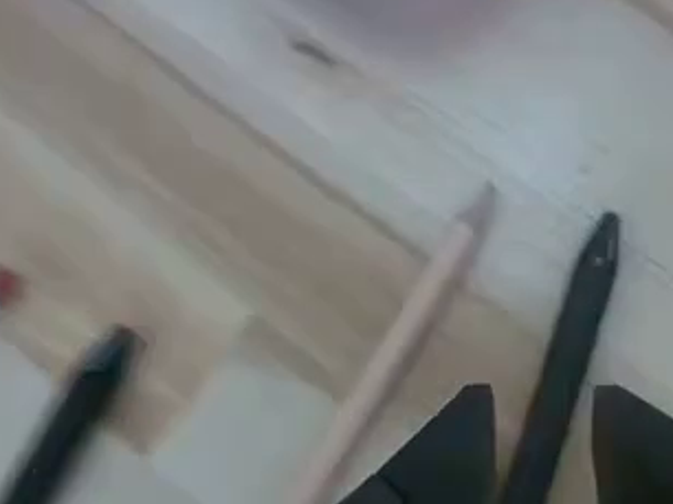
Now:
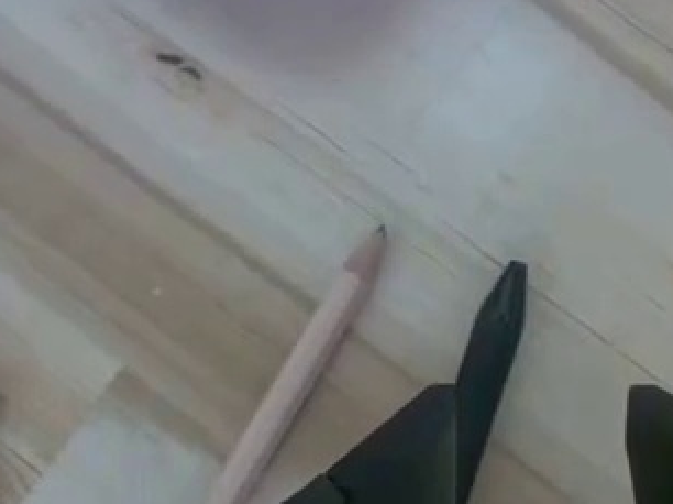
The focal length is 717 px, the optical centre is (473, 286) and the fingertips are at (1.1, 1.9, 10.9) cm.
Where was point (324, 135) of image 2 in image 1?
[438, 110]
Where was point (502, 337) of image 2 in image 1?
[598, 282]
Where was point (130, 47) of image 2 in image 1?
[270, 38]
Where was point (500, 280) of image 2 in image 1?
[596, 231]
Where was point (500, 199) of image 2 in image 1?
[593, 163]
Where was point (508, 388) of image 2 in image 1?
[603, 328]
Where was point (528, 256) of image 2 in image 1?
[621, 211]
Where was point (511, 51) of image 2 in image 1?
[602, 38]
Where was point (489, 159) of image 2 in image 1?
[583, 130]
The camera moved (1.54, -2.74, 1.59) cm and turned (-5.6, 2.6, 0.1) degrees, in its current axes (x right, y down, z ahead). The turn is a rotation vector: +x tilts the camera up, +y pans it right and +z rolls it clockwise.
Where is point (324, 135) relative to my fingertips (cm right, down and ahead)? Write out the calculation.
Same point in image 1: (438, 110)
Lens distortion: small
Without the rotation = (438, 110) rotated by (5.6, -2.6, -0.1) degrees = (403, 33)
Disparity in y = 33 - 135 = -102 px
Pixels from centre = 33 - 286 = -253 px
Depth = (focal length * move down - pixels from centre * move ahead) / disparity = (717 * (-2.74) - (-253) * 1.59) / (-102) = (-1964.58 - (-402.27)) / (-102) = -1562.31 / (-102) = 15.3 cm
Right of the camera = (x - centre x) * depth / focal length = (324 - 473) * 15.3 / 717 = -3.2 cm
Down from the camera = (y - centre y) * depth / focal length = (135 - 286) * 15.3 / 717 = -3.2 cm
Offset = (right, down, depth) - fingertips = (-3.2, -3.2, 15.3) - (1.1, 1.9, 10.9) = (-4.3, -5.1, 4.4) cm
Is that point where the fingertips would close? no
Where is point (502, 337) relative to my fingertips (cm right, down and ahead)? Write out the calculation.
Same point in image 1: (598, 282)
Lens distortion: small
Without the rotation = (598, 282) rotated by (5.6, -2.6, -0.1) degrees = (565, 212)
Disparity in y = 212 - 337 = -125 px
Pixels from centre = 212 - 286 = -74 px
Depth = (focal length * move down - pixels from centre * move ahead) / disparity = (717 * (-2.74) - (-74) * 1.59) / (-125) = (-1964.58 - (-117.66)) / (-125) = -1846.92 / (-125) = 14.8 cm
Right of the camera = (x - centre x) * depth / focal length = (502 - 473) * 14.8 / 717 = 0.6 cm
Down from the camera = (y - centre y) * depth / focal length = (337 - 286) * 14.8 / 717 = 1.1 cm
Offset = (right, down, depth) - fingertips = (0.6, 1.1, 14.8) - (1.1, 1.9, 10.9) = (-0.5, -0.8, 3.9) cm
Is that point where the fingertips would close? no
